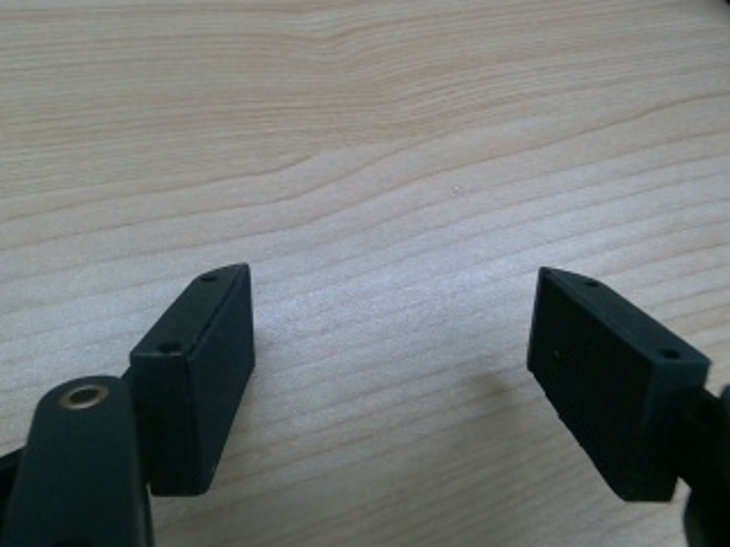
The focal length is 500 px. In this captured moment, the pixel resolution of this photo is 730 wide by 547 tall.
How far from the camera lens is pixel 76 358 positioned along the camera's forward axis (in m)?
0.10

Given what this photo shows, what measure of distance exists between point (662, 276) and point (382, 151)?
8.4cm

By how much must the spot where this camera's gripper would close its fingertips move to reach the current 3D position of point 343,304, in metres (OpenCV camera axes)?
(-0.010, 0.000, 0.005)

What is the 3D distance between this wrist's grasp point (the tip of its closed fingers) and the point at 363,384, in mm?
18

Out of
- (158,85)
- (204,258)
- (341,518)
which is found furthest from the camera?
(158,85)

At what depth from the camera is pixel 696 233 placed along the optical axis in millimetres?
144

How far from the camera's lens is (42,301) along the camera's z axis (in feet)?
0.36

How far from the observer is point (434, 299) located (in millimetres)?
123

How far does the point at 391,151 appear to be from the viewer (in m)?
0.14

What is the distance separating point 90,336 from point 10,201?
0.145 feet

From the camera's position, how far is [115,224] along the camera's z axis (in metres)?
0.12

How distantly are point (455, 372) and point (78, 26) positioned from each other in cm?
15.4

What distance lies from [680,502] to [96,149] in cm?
15.9

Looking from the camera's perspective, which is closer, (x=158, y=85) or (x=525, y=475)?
(x=525, y=475)

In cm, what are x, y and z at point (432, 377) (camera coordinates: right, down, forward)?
(1.5, 2.4, 11.4)

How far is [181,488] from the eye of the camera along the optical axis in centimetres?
6.8

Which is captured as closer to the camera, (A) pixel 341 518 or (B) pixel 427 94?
(A) pixel 341 518

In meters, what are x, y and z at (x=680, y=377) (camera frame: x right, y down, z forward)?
(0.042, 0.014, 0.067)

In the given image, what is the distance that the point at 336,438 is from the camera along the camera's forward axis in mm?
104

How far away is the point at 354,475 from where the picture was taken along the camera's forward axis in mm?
102

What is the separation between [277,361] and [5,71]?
118mm

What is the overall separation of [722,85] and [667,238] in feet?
0.26

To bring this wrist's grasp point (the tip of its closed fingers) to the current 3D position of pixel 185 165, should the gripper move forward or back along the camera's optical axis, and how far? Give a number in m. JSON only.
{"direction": "forward", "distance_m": 0.018}

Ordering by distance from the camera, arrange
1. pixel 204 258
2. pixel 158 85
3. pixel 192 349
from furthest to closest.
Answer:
pixel 158 85, pixel 204 258, pixel 192 349

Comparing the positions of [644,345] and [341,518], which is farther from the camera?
[341,518]

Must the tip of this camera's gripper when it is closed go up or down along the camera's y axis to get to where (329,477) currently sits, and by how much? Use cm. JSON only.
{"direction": "down", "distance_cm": 3.4}

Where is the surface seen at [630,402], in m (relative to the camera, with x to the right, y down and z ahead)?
(0.037, 0.018, 0.071)
